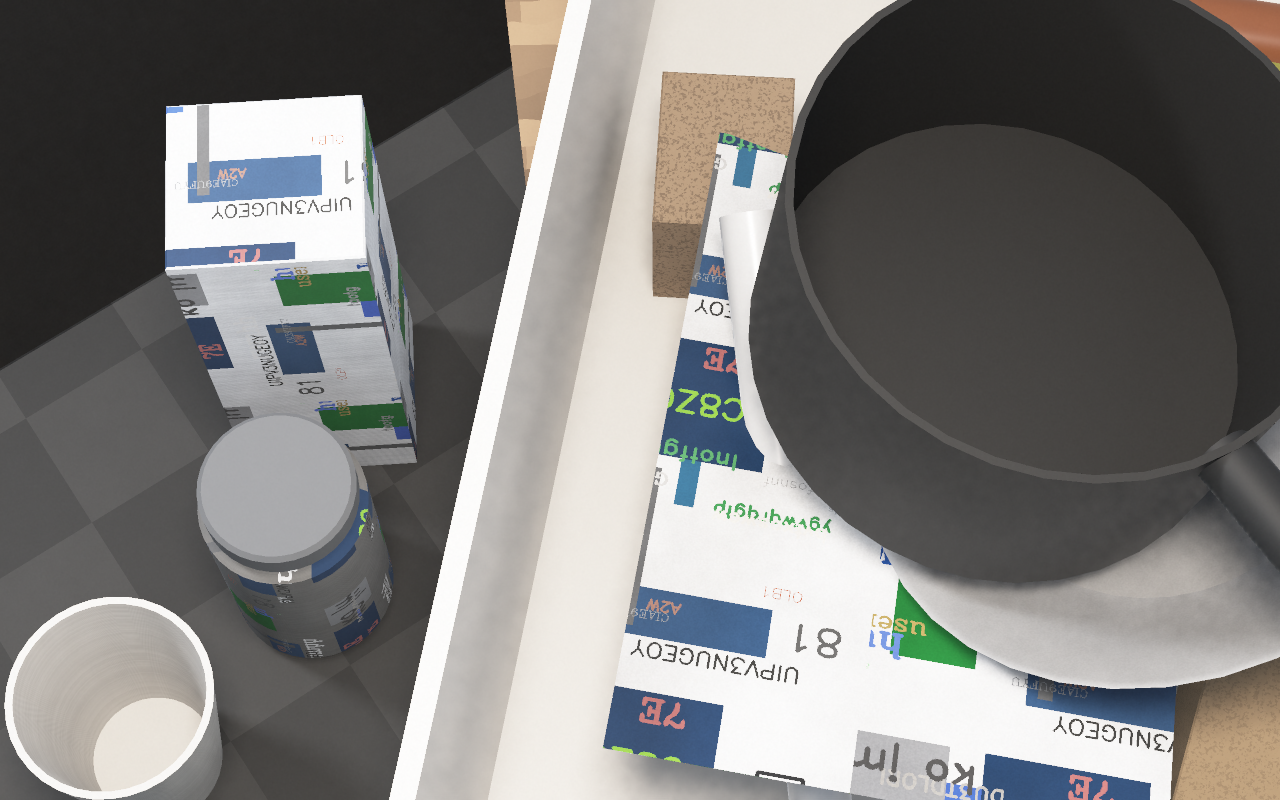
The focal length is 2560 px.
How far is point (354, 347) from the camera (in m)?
1.013
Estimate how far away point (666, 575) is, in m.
0.983
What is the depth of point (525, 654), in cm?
109.8
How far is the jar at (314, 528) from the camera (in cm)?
100.2
